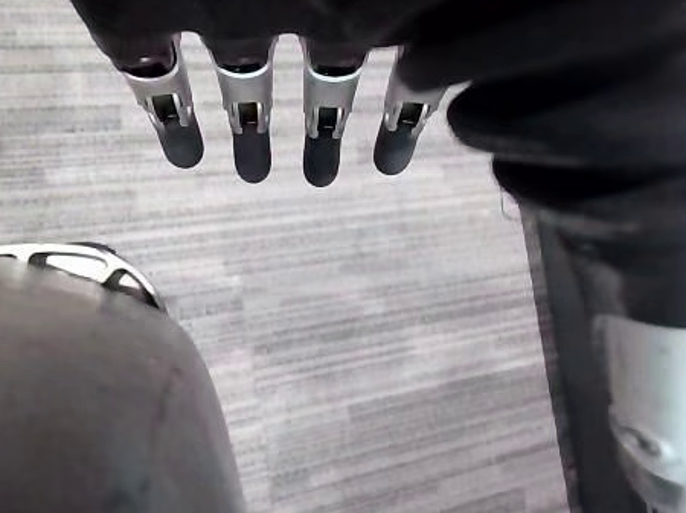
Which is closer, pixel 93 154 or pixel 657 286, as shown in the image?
pixel 657 286

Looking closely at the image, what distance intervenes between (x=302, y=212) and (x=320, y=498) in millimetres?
387

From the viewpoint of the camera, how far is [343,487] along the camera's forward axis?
612 mm

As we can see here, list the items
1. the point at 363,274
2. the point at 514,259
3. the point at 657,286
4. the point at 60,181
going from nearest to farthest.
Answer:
the point at 657,286
the point at 60,181
the point at 363,274
the point at 514,259

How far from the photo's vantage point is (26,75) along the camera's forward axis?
1.756 feet

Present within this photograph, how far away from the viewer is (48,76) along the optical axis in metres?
0.543

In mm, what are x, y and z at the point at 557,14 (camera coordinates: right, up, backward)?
(25, 28, -58)

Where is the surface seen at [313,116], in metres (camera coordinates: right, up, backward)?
(-0.010, 0.045, -0.152)

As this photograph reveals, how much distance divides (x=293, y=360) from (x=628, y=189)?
575mm

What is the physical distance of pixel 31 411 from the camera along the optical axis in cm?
11.0

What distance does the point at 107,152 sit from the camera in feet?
1.826

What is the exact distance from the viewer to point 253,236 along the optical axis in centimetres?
61.3

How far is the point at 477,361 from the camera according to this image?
70.3 centimetres

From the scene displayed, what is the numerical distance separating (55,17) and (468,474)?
81.5cm

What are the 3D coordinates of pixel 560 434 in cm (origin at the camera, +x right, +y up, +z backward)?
(33.4, -27.7, -73.2)

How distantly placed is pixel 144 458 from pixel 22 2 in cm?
64.8

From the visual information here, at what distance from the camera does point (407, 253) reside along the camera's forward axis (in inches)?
27.18

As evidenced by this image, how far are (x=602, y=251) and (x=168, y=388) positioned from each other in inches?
5.18

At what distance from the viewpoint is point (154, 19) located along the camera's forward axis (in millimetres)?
79

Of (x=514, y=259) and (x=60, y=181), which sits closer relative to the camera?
(x=60, y=181)

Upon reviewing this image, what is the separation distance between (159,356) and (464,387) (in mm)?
600

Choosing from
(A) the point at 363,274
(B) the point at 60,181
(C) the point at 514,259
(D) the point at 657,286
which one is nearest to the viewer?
(D) the point at 657,286
